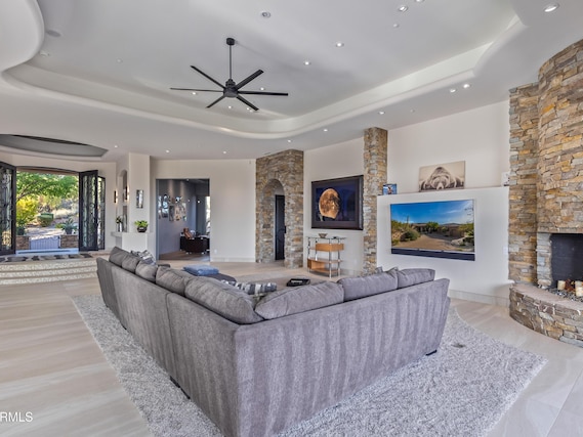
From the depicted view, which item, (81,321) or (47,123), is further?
(47,123)

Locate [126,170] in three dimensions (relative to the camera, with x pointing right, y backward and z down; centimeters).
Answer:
(-483, -938, -140)

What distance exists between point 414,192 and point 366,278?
419 cm

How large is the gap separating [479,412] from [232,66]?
204 inches

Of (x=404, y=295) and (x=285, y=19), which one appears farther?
(x=285, y=19)

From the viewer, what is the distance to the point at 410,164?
657 centimetres

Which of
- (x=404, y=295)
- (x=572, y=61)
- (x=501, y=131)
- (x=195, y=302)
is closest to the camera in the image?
(x=195, y=302)

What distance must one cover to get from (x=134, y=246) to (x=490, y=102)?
28.9ft

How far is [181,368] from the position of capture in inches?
92.3

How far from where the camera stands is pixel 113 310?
429 cm

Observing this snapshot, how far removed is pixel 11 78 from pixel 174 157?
5.17 meters

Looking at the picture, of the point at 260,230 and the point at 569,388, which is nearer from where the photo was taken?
the point at 569,388

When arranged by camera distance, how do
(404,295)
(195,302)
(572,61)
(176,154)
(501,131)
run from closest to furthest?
(195,302) → (404,295) → (572,61) → (501,131) → (176,154)

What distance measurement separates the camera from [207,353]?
1939mm

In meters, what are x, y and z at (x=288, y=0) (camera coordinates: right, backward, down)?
(-0.04, -3.58, -2.41)

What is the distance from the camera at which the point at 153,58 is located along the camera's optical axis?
15.7 feet

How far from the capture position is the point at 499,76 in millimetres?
4529

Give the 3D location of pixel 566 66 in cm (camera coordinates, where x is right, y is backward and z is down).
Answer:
(327, -390, -182)

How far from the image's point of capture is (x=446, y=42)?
445 centimetres

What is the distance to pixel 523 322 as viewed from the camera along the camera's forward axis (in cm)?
419

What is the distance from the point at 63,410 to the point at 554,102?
5.89 metres

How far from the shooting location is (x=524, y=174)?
15.9 feet

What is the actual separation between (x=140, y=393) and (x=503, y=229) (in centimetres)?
538
